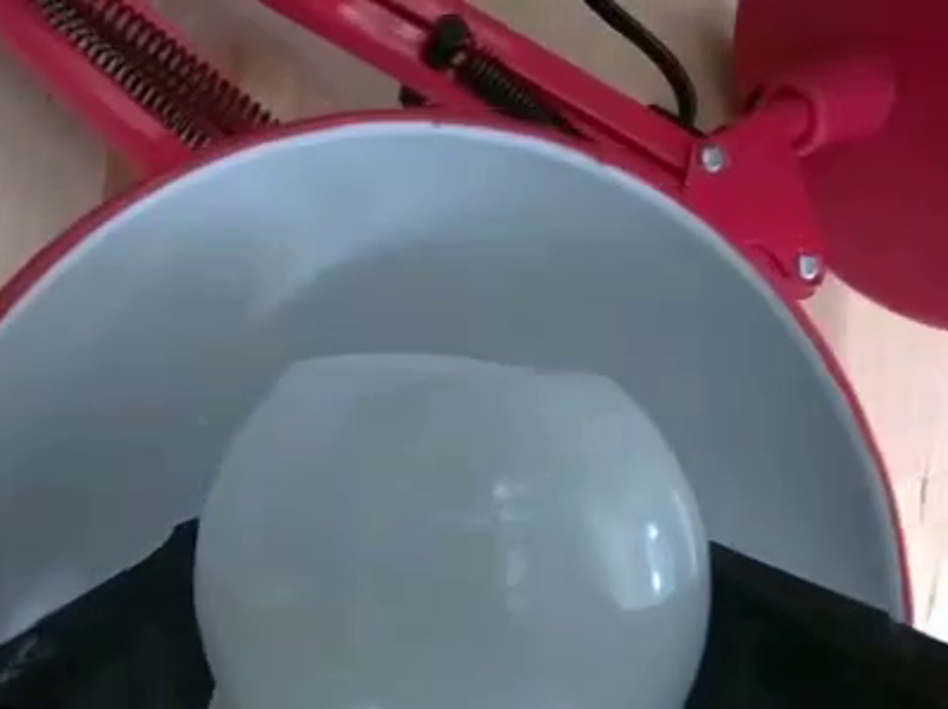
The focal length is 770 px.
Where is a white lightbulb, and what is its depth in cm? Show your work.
Position in the image: (453, 588)
Opposite edges: (196, 572), (705, 628)
Apparent span = √((705 − 196)² + (628 − 572)²) = 512 px
True span ≈ 5.6 cm
Distance = focal length × true span ÷ apparent span = 770 × 5.6 ÷ 512 = 8.4 cm
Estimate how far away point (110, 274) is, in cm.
9.2
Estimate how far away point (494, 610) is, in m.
0.079
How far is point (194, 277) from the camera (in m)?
0.100
